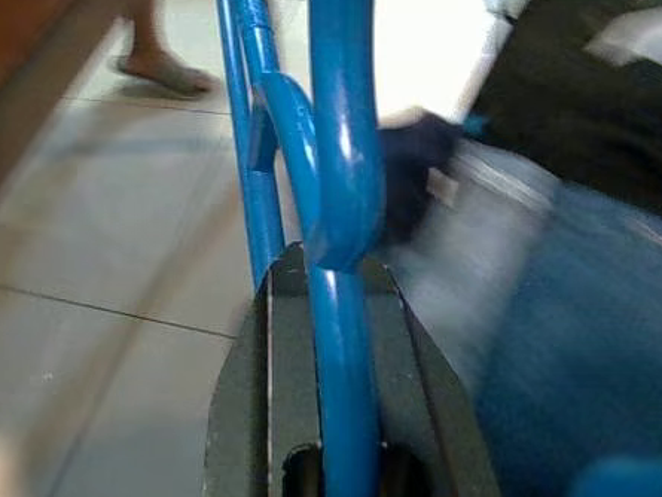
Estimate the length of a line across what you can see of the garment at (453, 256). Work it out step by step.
Physical size ≈ 4.2 cm
Edge pixels: (410, 239), (514, 282)
Apparent size = √((514 - 410)² + (282 - 239)²) = 113 px
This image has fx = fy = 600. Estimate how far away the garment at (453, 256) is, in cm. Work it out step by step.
Distance = focal length · physical size / apparent size = 600 · 4.2 / 113 = 22.3 cm
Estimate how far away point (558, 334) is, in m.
0.187
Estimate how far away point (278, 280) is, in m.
0.086
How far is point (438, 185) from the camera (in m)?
0.254
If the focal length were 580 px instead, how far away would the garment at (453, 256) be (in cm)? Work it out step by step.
Distance = focal length · physical size / apparent size = 580 · 4.2 / 113 = 21.6 cm
